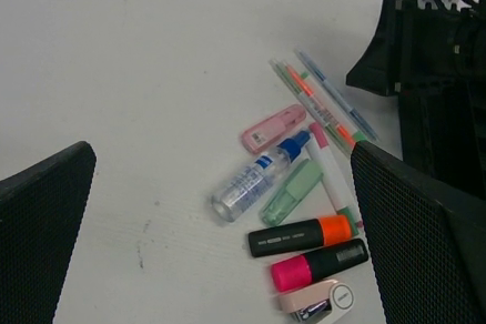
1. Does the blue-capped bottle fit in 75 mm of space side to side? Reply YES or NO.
YES.
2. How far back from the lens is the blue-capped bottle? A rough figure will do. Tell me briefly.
The distance from the camera to the blue-capped bottle is 416 mm.
